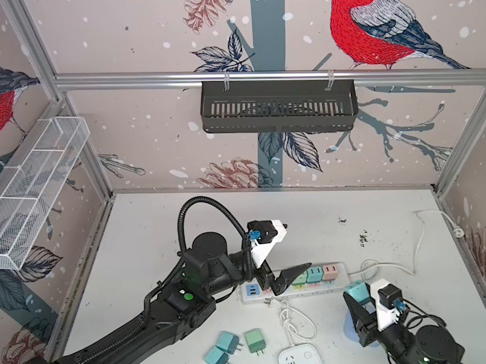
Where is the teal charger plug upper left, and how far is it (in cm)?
(228, 342), 86.5 cm
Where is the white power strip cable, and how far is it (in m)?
(459, 233), 1.144 m
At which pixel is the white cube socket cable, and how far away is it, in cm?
(296, 322), 92.3 cm
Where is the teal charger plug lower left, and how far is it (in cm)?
(217, 358), 83.8 cm
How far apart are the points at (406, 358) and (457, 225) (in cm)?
73.2
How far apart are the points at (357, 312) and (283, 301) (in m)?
0.306
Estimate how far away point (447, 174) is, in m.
1.196
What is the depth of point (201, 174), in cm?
123.3
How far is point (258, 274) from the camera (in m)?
0.649
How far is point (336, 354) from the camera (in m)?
0.872
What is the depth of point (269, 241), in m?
0.593
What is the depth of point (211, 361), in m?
0.841
